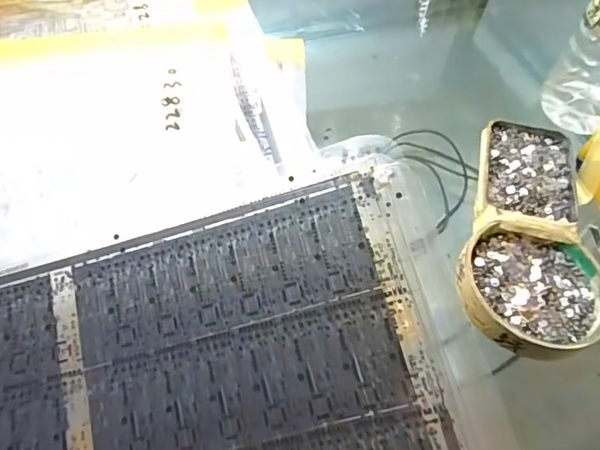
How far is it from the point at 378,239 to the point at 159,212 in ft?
0.53

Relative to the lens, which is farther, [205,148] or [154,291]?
[205,148]

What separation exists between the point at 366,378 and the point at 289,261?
64 mm

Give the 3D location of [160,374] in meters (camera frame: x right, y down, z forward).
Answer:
(-0.070, 0.073, 0.246)

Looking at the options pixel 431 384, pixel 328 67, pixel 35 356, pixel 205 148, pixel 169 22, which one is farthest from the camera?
pixel 328 67

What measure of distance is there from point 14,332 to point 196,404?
104 millimetres

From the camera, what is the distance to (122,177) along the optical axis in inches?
13.26

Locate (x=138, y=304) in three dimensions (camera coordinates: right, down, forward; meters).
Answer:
(-0.085, 0.040, 0.251)

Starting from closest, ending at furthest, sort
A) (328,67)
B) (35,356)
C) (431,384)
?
(431,384) → (35,356) → (328,67)

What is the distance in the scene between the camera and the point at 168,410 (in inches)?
9.56

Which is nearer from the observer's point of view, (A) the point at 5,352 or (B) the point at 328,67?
(A) the point at 5,352

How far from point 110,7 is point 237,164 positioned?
23.5cm

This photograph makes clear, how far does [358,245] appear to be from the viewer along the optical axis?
0.778 feet

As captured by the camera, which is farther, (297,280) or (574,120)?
(574,120)

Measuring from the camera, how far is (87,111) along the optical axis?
36.8 centimetres

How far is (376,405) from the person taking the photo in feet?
0.75

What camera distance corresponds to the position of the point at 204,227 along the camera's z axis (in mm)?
251

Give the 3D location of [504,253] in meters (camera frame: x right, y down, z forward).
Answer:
(0.129, 0.016, 0.313)

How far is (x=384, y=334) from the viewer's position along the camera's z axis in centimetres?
23.2

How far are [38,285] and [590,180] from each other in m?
0.36

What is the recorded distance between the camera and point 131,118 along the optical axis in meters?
0.36

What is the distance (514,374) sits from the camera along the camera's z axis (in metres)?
0.46

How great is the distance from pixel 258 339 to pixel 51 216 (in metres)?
0.18
